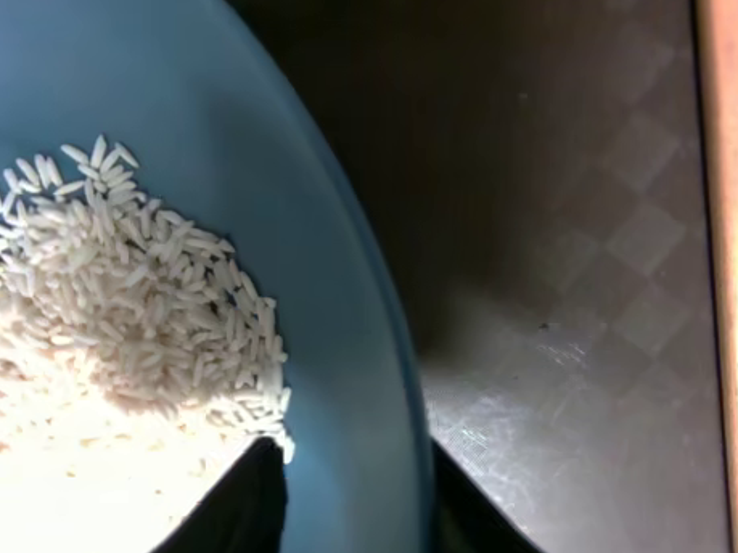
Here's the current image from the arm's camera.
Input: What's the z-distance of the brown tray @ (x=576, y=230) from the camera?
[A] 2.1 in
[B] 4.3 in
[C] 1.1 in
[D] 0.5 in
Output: [B] 4.3 in
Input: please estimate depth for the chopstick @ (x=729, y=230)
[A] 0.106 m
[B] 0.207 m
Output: [A] 0.106 m
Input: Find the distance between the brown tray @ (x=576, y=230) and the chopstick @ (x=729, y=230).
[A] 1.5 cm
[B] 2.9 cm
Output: [B] 2.9 cm
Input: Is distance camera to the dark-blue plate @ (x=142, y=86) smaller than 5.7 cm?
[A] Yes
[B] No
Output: [B] No
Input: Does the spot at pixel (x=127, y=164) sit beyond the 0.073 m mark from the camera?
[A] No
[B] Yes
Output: [B] Yes
